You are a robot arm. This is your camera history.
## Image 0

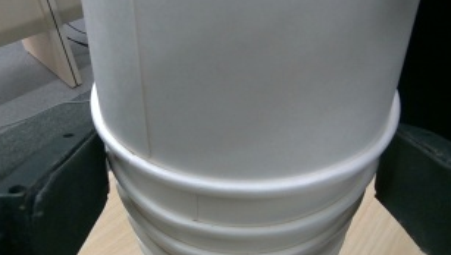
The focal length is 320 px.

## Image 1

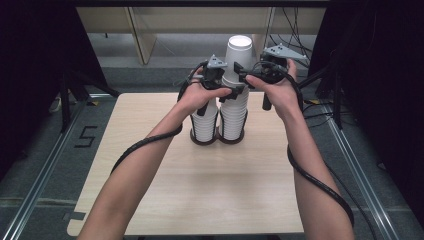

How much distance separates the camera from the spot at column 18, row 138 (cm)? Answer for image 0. around 134.5 cm
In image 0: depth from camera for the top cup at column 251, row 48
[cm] around 5.1 cm
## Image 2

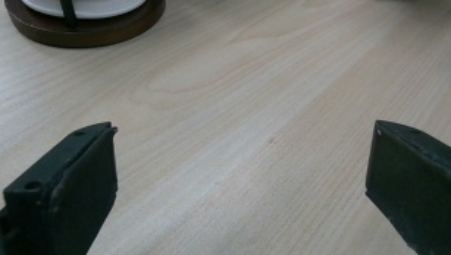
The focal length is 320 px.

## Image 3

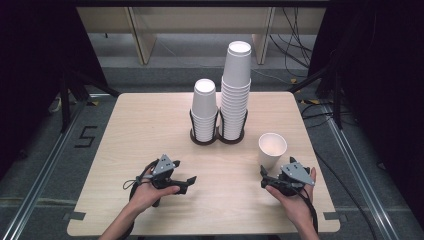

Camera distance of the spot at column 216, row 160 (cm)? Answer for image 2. around 15.3 cm
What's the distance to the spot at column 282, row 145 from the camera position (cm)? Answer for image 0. around 6.2 cm
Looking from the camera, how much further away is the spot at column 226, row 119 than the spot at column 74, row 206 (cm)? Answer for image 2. around 10.0 cm
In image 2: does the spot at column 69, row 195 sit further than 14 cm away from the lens no
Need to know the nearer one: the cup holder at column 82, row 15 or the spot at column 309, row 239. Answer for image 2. the spot at column 309, row 239
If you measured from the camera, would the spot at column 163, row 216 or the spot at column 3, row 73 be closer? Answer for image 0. the spot at column 163, row 216
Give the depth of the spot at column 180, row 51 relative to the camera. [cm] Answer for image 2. around 20.4 cm
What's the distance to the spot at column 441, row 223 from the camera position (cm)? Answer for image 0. around 7.5 cm
